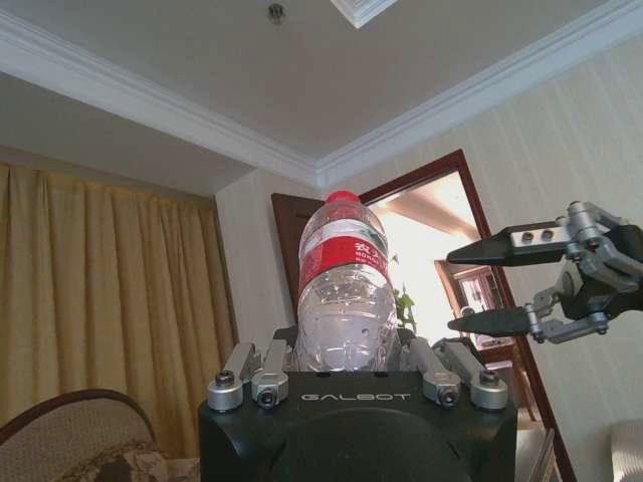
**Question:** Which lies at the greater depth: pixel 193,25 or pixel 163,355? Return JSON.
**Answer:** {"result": "pixel 163,355"}

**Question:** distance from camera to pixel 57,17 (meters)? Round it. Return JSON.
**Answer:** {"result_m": 1.6}

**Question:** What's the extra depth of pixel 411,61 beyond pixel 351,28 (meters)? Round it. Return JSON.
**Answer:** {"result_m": 0.3}

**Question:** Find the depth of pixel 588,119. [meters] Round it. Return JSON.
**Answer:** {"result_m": 2.2}

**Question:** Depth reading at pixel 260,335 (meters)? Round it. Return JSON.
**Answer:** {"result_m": 2.4}

